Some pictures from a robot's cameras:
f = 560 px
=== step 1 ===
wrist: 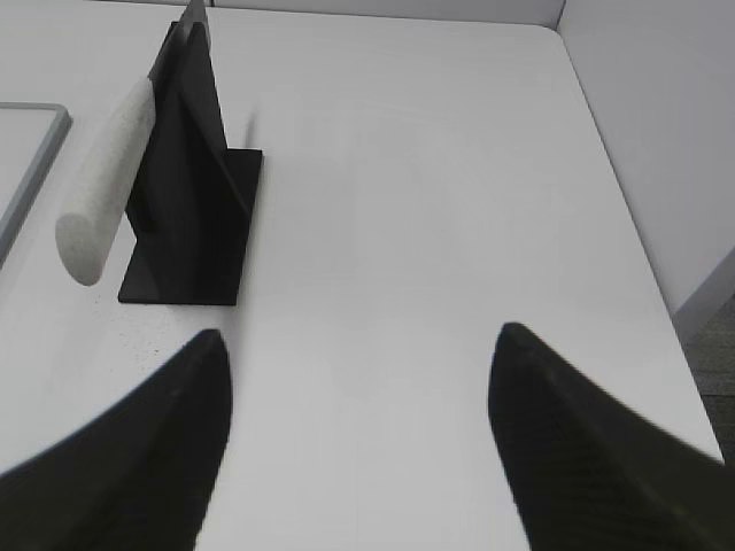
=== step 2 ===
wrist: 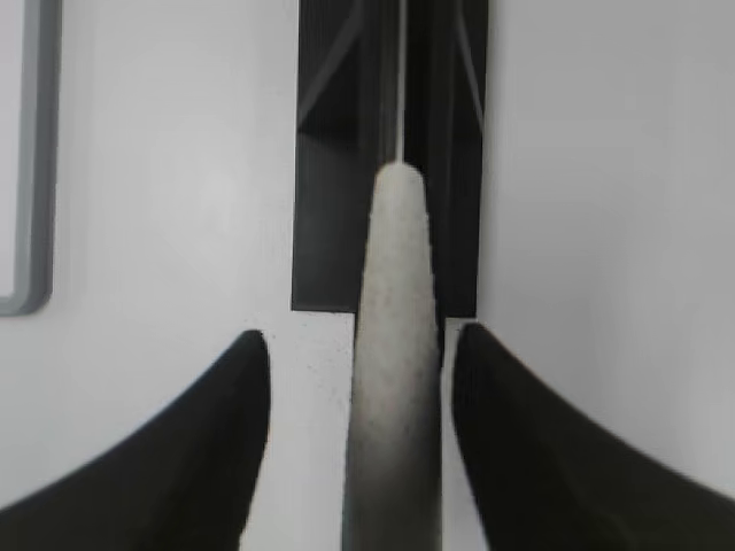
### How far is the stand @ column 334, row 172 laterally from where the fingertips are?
Left by 0.010 m.

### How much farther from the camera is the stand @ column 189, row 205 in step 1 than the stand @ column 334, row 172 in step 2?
0.131 m.

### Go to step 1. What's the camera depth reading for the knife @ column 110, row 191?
0.252 m.

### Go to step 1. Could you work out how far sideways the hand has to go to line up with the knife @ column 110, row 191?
Left by 0.110 m.

